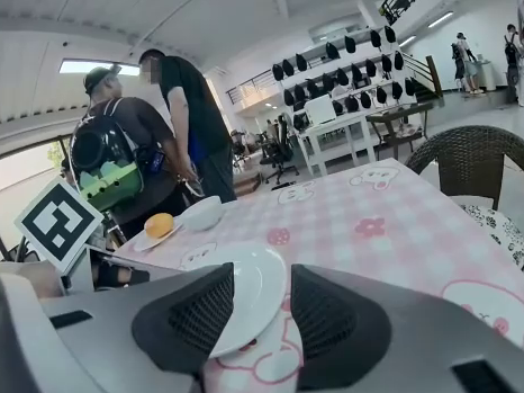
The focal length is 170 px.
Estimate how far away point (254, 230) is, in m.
0.279
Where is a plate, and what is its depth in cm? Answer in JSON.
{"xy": [260, 268], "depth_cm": 18.8}
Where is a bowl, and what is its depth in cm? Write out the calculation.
Position in the image: (200, 216)
Opposite edges: (185, 226), (222, 204)
Span in the image = √((222 − 185)² + (226 − 204)²) = 43 px
True span ≈ 9.2 cm
Distance from the camera = focal length × true span / span in the image = 170 × 9.2 / 43 = 36.4 cm
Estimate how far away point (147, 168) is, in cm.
80.2
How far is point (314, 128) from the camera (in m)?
1.559
